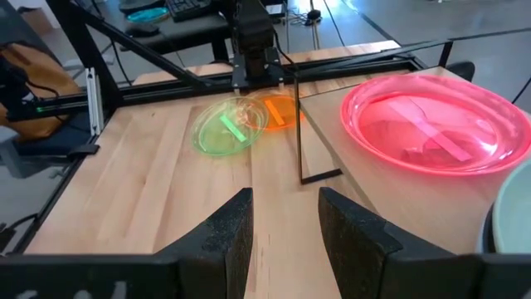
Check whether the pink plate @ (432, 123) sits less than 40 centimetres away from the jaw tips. Yes
